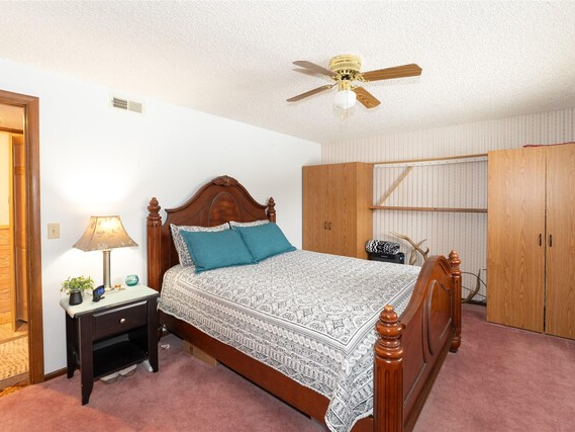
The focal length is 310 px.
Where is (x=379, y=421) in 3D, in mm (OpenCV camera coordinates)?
(424, 943, 1408)

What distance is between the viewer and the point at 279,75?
250 centimetres

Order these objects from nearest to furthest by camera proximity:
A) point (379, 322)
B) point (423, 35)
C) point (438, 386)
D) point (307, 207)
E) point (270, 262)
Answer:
point (379, 322), point (423, 35), point (438, 386), point (270, 262), point (307, 207)

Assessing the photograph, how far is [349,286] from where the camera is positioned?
7.54ft

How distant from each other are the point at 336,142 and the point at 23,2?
417cm

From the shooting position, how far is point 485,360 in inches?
102

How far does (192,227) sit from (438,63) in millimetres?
2594

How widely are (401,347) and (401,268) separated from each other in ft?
5.03

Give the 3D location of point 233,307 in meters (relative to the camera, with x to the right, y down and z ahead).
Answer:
(-0.38, 0.65, 2.23)

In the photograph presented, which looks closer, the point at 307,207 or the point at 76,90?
the point at 76,90

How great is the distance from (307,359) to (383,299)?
0.63 metres

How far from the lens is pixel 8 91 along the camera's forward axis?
2.33 meters

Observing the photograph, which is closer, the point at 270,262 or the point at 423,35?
the point at 423,35

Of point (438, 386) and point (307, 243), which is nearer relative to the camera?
point (438, 386)

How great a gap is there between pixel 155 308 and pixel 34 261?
3.13 feet

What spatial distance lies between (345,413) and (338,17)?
205 centimetres

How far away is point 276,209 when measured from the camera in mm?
4531

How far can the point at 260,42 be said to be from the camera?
78.7 inches

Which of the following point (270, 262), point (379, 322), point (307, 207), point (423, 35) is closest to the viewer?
point (379, 322)

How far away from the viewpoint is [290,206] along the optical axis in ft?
15.8

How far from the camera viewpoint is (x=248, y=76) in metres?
2.54

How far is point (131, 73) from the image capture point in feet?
8.27

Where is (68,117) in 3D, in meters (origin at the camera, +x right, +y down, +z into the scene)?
(-1.78, -0.80, 2.61)
